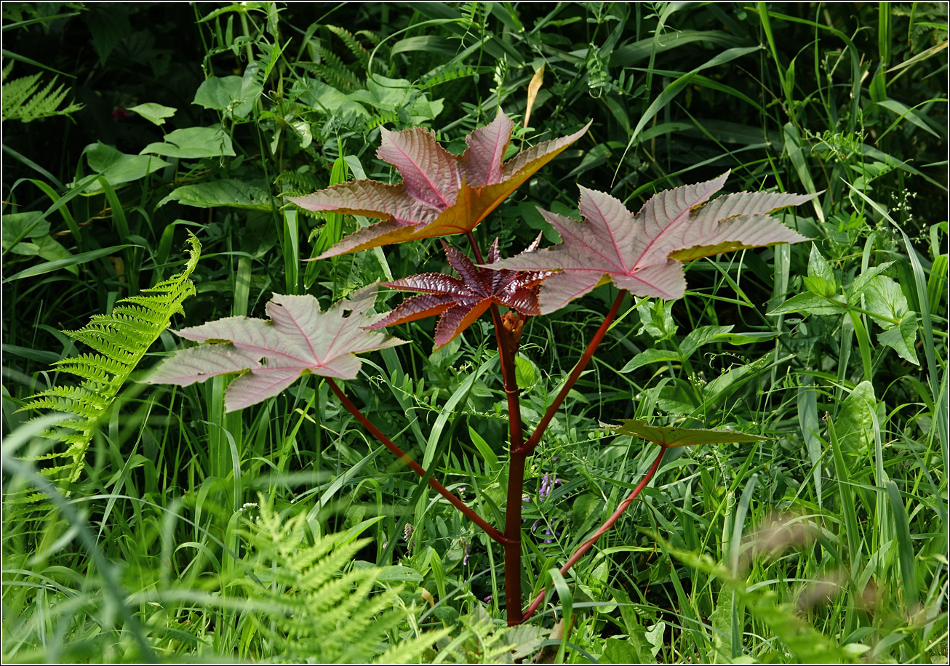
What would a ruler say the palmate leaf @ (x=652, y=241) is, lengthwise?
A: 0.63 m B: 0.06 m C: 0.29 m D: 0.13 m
C: 0.29 m
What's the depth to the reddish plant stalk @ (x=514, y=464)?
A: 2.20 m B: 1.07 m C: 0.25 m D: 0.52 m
B: 1.07 m
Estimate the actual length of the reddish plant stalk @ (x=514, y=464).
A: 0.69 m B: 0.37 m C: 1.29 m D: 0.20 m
B: 0.37 m
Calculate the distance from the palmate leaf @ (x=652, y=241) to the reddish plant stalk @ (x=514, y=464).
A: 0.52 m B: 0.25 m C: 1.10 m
B: 0.25 m
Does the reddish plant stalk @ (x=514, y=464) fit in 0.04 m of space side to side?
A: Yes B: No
A: Yes
